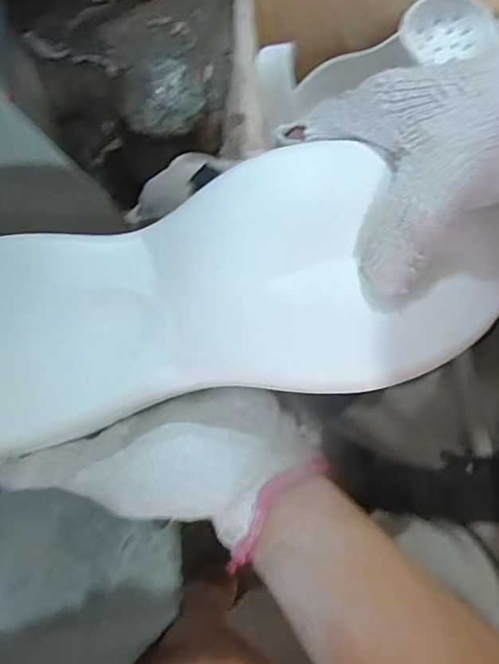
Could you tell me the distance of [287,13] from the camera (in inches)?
29.57

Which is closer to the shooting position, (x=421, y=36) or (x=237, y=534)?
(x=237, y=534)

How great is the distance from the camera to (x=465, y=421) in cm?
33.6

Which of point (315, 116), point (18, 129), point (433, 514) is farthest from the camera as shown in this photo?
point (18, 129)

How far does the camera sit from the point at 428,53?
0.716m

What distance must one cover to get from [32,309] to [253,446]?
0.123m

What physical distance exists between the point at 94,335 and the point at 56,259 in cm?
4.0

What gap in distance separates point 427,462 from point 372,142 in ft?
0.696

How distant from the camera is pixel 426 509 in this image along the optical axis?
0.337 meters

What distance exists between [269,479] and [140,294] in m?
0.109

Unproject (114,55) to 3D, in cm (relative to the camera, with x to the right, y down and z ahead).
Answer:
(-31.0, -62.9, 117.1)

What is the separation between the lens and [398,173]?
237 mm

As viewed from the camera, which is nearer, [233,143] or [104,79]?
[233,143]

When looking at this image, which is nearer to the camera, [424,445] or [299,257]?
[299,257]

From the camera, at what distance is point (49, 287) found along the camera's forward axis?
230 millimetres

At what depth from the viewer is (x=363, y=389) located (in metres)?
0.237

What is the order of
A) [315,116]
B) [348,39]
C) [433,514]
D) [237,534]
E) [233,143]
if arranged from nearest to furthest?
[237,534] < [315,116] < [433,514] < [233,143] < [348,39]

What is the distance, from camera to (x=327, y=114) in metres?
0.259

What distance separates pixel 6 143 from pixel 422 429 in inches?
15.11

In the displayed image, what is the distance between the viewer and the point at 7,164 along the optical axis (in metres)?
0.419

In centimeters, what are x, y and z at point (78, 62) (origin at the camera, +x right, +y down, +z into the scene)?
(-39.3, -61.1, 116.4)

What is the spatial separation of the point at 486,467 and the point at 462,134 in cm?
20.0

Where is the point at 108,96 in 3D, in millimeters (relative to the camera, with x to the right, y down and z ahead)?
(-316, -524, 1139)
